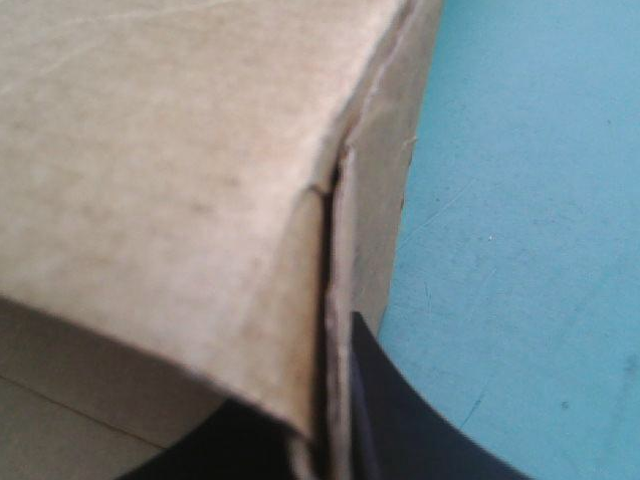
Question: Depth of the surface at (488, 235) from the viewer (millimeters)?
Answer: Estimated at 269 mm.

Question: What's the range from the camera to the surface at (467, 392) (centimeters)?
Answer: Estimated at 23.3 cm.

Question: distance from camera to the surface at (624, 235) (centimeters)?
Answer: It's about 26.6 cm away.

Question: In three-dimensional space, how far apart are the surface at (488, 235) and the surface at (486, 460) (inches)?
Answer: Looks like 8.5 in.

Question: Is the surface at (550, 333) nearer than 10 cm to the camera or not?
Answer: no

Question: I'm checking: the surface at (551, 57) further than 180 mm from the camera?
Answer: yes

